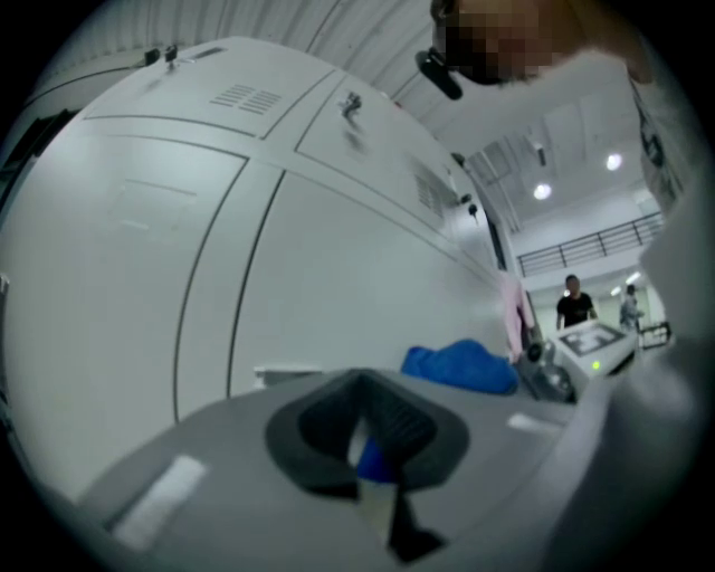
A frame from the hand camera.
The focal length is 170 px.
1. Pixel [502, 266] or pixel [304, 144], which one's closer? Tell me briefly.
Pixel [304, 144] is closer to the camera.
2. Say the depth of pixel [283, 348]. Roughly is fine. Tell me briefly.
Roughly 9 cm.
3. Could you check which is nearer to the camera, pixel [389, 179] or pixel [366, 227]? Tell me briefly.
Should be pixel [366, 227].
